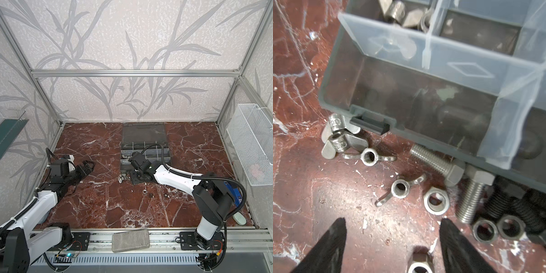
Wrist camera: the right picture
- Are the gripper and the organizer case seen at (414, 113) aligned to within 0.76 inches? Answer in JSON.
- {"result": false}
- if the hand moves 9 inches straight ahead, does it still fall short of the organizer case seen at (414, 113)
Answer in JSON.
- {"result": false}
